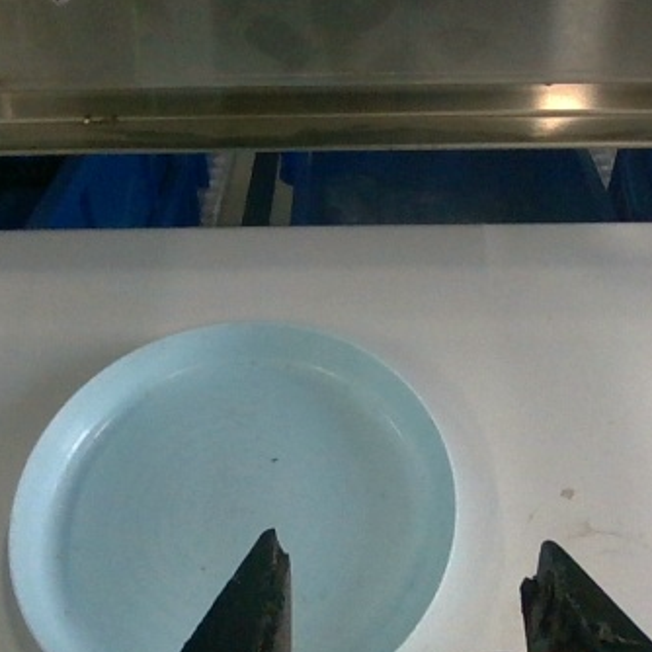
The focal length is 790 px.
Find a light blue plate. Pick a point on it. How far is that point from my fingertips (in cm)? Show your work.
Where the fingertips would meet: at (404, 556), depth ≈ 10.1 cm
Light blue plate: at (225, 434), depth ≈ 36.2 cm
Ahead = object depth - fingertip depth = 36.2 - 10.1 = 26.1 cm
Right of the fingertips ≈ -6.0 cm
Down from the fingertips ≈ 0.3 cm
Straight-line distance = √(ahead² + right² + down²) = √(26.1² + (-6.0)² + 0.3²) = 26.8 cm
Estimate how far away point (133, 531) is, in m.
0.334
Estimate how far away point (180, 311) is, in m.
0.418
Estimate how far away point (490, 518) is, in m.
0.339
